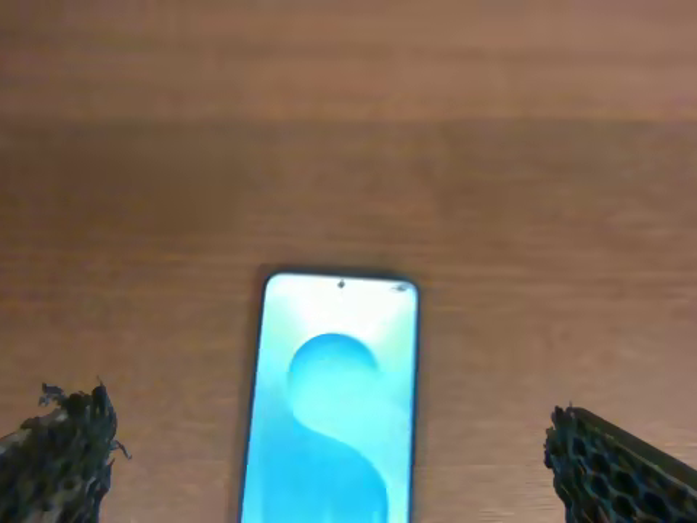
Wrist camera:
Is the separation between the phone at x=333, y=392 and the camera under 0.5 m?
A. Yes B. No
A
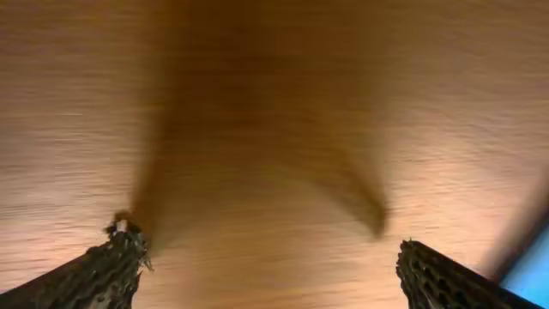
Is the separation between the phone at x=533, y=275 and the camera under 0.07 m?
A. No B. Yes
A
